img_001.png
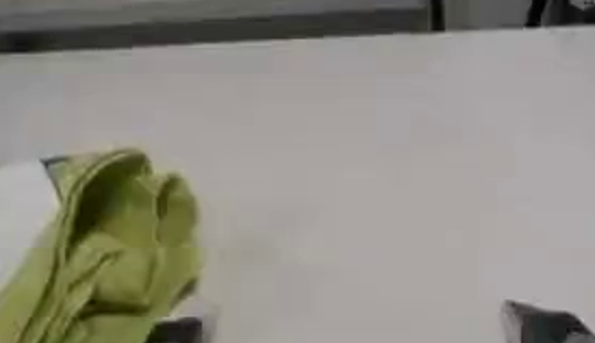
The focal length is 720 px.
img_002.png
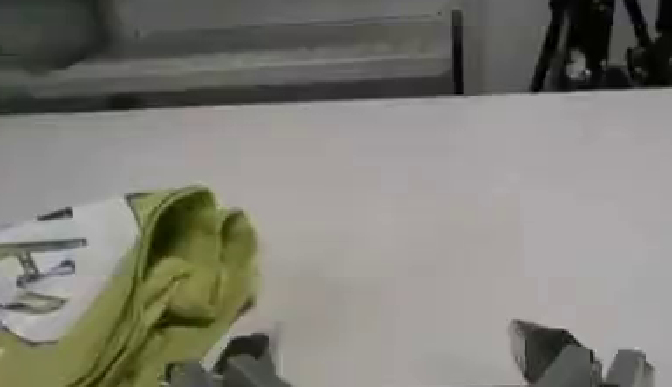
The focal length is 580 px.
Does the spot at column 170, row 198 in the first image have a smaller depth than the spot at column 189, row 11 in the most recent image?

Yep.

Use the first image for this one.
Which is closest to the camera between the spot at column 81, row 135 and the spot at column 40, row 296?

The spot at column 40, row 296.

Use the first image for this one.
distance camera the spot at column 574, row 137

41.9cm.

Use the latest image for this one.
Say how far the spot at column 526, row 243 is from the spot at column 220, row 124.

39.0cm.

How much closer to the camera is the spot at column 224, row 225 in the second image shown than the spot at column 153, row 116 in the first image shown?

21.9cm.

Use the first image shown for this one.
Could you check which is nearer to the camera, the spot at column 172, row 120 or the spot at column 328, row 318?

The spot at column 328, row 318.

